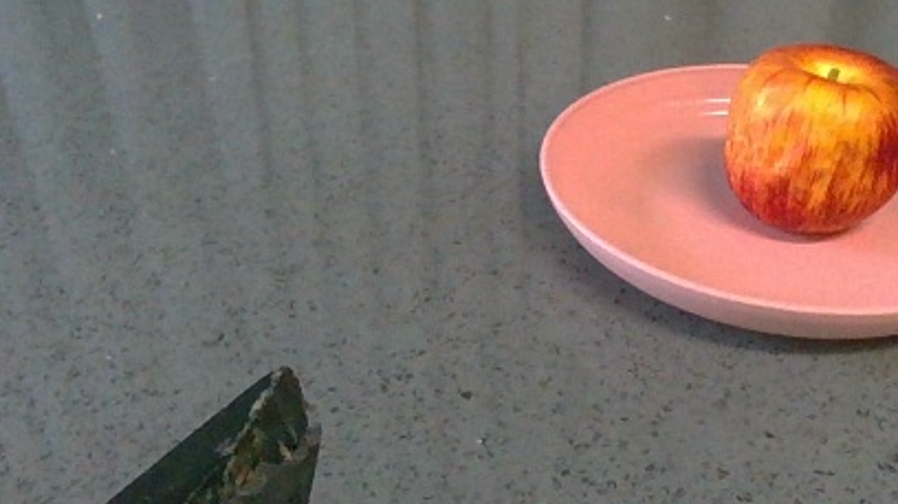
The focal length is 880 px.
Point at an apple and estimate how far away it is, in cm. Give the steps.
Location: (824, 115)
Edges: (801, 231), (837, 48)
Span in pixels = √((837 - 801)² + (231 - 48)²) = 187 px
True span ≈ 6.9 cm
Depth = focal length · true span / span in pixels = 880 · 6.9 / 187 = 32.5 cm
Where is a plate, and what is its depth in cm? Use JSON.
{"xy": [632, 155], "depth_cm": 38.4}
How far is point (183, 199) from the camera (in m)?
0.367
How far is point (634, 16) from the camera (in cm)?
58.9
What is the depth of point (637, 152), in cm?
38.6
